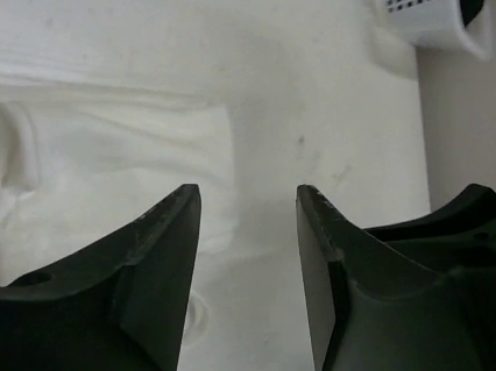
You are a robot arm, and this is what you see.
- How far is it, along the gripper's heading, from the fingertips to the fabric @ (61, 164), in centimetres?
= 5.4
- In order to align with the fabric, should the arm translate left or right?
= left
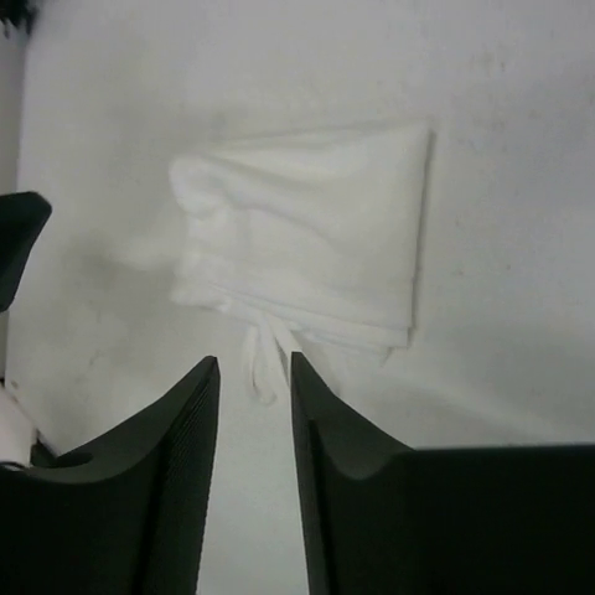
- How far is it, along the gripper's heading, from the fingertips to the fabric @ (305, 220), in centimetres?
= 12.1
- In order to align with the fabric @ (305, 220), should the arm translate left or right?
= right
